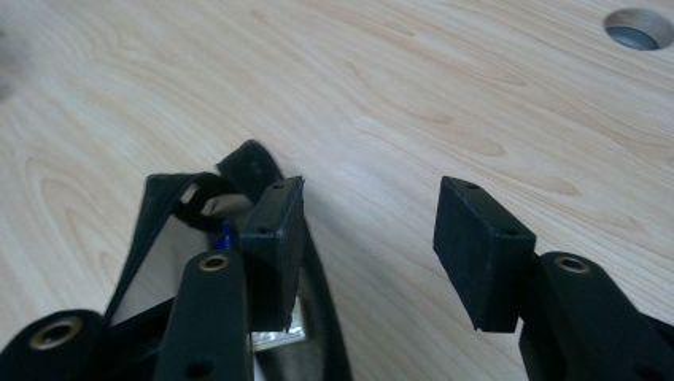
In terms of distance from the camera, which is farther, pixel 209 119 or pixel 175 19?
pixel 175 19

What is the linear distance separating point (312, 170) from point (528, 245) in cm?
17.6

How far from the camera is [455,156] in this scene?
23.3cm

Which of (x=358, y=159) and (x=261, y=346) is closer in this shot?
(x=261, y=346)

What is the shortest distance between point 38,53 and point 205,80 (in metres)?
0.18

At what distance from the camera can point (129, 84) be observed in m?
0.29

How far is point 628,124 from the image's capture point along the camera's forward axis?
0.23m

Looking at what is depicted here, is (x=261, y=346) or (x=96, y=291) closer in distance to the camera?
(x=261, y=346)

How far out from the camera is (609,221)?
0.665 feet

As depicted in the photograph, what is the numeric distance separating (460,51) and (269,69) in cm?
15.7

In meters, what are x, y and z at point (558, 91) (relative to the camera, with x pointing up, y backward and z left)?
(0.072, -0.250, -0.162)

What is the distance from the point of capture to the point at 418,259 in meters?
0.20

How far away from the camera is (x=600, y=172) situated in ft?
0.71

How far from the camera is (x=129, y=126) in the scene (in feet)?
0.90

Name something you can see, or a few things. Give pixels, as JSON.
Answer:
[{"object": "pouch", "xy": [323, 315]}]

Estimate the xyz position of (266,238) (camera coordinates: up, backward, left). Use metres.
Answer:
(-0.011, -0.075, 0.015)

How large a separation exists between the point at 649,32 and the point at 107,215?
1.444ft

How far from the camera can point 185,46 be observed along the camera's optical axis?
31.2 centimetres
